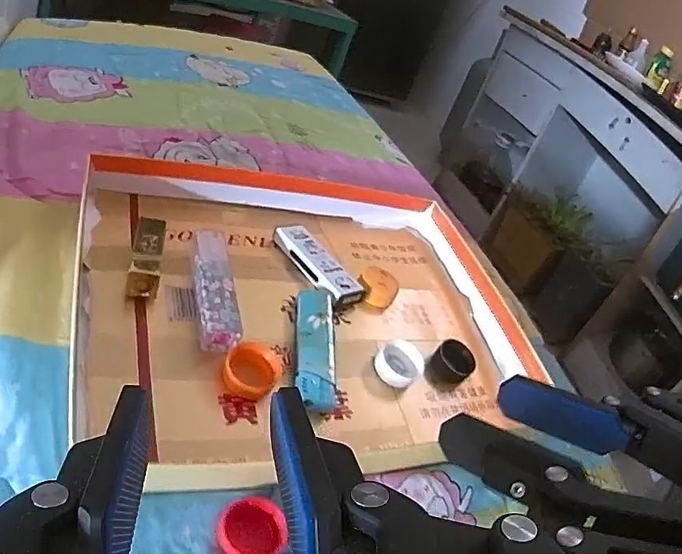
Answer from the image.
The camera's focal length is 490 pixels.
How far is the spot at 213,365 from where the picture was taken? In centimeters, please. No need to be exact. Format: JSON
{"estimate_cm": 26}
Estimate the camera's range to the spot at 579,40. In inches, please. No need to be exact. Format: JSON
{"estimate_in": 69}
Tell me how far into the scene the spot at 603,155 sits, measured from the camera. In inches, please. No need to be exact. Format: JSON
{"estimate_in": 61}
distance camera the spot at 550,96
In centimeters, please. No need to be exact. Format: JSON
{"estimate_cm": 139}
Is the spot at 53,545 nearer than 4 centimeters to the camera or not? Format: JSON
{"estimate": false}
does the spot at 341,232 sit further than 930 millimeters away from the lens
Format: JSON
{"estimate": false}
